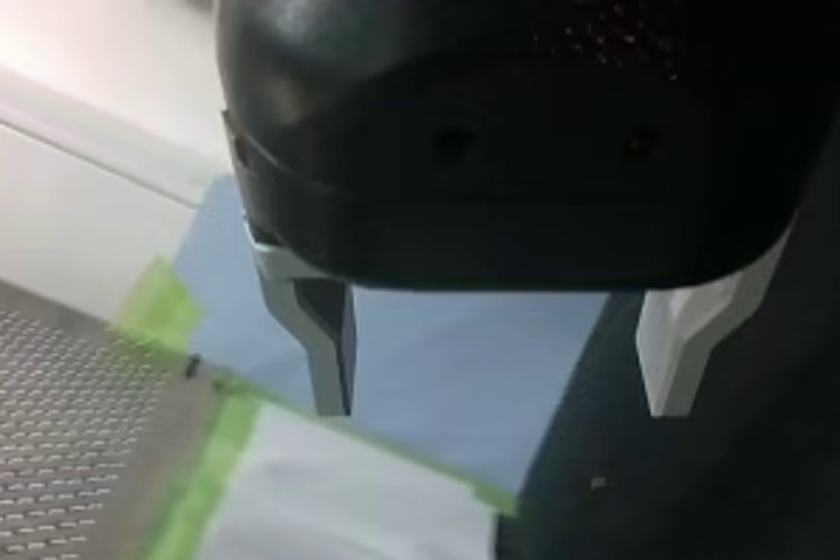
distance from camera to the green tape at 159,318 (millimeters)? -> 885 mm.
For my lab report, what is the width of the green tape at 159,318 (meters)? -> 0.072 m.
